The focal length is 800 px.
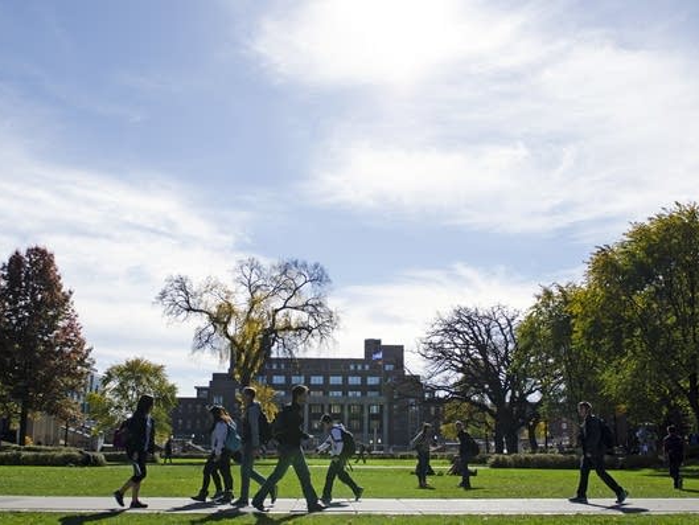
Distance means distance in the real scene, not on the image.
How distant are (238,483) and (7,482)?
6.40 metres

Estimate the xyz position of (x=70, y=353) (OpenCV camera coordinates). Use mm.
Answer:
(-20038, 6558, 57777)

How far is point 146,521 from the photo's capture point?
11191 millimetres

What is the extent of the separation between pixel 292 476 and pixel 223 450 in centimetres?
1292

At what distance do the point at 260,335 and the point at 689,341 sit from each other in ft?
95.0

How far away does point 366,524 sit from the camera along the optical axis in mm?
10982

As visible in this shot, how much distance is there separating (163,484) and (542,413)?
41879 mm

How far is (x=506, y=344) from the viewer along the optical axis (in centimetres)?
6678

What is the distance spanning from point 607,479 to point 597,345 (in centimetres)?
2732

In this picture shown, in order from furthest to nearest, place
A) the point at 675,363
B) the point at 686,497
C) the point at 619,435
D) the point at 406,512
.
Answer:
the point at 619,435 → the point at 675,363 → the point at 686,497 → the point at 406,512

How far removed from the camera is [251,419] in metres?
13.9

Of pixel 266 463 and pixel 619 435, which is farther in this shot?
pixel 619 435

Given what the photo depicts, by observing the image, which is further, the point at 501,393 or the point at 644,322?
the point at 501,393

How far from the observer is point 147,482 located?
898 inches

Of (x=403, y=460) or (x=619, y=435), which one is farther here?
(x=619, y=435)

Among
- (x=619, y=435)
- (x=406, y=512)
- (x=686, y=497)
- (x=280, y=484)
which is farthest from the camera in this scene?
(x=619, y=435)

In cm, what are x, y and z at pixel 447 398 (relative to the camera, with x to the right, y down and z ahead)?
(823, 1145, 6689)

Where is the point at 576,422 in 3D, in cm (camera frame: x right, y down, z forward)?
(1551, 1091, 5404)

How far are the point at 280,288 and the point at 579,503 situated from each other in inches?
1661

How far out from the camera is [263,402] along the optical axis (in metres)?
57.7

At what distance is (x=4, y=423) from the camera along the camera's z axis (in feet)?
233

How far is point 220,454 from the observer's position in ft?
51.9

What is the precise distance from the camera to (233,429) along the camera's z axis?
15.9 m
